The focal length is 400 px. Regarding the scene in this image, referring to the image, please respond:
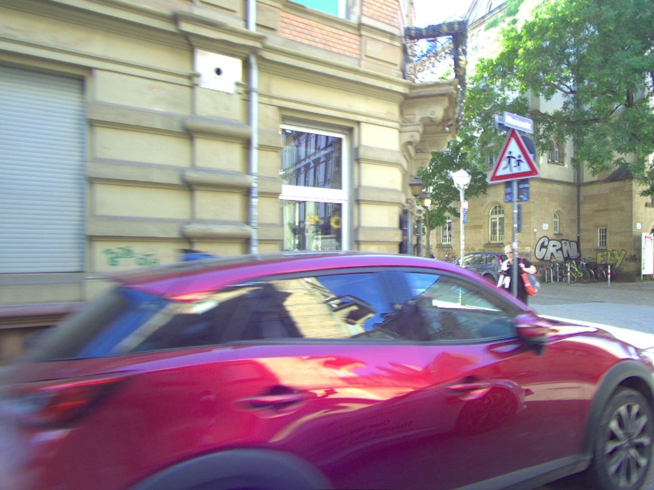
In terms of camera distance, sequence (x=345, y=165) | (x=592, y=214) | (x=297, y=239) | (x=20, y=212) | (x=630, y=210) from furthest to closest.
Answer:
(x=592, y=214), (x=630, y=210), (x=297, y=239), (x=345, y=165), (x=20, y=212)

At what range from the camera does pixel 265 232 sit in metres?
5.99

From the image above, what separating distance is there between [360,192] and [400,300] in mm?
3440

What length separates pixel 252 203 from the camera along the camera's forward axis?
581cm

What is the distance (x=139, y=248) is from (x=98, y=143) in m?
1.28

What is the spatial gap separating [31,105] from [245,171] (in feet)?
8.27

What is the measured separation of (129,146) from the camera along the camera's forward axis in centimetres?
520

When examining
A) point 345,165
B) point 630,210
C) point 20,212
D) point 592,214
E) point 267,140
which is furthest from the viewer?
point 592,214

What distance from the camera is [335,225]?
743 cm

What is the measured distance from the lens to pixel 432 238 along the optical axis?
26840mm

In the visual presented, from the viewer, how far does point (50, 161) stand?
5.02m

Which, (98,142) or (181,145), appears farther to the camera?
(181,145)

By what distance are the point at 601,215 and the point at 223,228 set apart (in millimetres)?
22032

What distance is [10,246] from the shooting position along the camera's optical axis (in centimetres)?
492

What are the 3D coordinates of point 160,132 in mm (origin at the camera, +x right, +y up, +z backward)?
(-2127, 1380, -5341)

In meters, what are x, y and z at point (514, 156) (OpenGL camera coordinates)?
(2.71, 1.23, -5.64)

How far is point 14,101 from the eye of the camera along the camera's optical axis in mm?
4939

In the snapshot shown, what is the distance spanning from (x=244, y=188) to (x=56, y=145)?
2.25 metres

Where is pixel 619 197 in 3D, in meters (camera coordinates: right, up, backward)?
(15.06, 2.36, -19.70)

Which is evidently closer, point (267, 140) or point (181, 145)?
point (181, 145)

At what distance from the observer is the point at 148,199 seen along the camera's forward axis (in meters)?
5.29

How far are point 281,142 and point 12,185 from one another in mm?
3356

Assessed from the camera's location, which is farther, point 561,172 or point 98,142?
point 561,172
